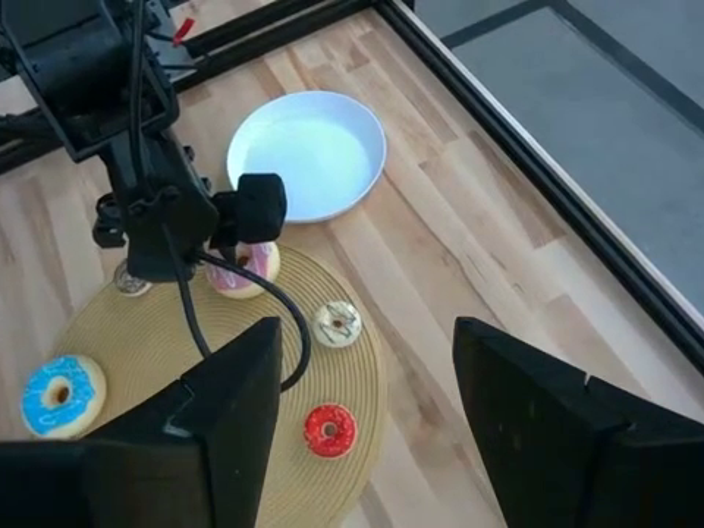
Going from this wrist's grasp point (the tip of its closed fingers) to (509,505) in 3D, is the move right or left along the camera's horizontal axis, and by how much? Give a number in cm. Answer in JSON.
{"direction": "right", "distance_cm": 2.1}

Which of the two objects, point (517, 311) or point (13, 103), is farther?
point (13, 103)

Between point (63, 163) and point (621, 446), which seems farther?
point (63, 163)

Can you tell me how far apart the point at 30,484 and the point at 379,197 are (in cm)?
54.8

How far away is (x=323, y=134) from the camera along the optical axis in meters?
0.62

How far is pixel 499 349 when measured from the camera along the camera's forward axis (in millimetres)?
87

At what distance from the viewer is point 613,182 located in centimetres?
155.5

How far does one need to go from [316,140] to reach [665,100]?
161.4 centimetres

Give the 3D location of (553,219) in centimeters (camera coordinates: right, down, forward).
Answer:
(22.3, -5.0, 54.0)

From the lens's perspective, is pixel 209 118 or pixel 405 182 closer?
pixel 405 182

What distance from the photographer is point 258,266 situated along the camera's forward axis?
0.51 metres

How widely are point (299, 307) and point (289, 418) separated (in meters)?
0.12

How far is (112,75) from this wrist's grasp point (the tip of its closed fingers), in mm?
298

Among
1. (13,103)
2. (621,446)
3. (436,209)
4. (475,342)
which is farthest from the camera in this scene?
(13,103)

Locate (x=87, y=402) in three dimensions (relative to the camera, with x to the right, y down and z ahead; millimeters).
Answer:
(-260, 136, 457)

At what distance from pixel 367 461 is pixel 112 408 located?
26.5 cm

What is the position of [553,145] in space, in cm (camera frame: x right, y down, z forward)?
(67.6, -39.8, 163.1)

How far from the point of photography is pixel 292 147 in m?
0.61

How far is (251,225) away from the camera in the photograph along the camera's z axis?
1.399 ft

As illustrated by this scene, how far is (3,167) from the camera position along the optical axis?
62.9 centimetres

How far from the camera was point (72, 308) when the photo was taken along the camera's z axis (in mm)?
535

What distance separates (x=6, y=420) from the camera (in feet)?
1.59

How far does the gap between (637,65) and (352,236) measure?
1.74m

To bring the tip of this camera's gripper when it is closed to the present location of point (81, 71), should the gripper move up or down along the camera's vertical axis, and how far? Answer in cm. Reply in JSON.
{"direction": "up", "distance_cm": 14.3}

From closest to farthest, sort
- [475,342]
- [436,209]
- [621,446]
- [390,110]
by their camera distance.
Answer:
[621,446] < [475,342] < [436,209] < [390,110]

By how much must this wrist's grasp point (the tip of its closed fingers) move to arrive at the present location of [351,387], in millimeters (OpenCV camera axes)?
(-7, 104, 362)

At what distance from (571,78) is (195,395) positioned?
2.00 metres
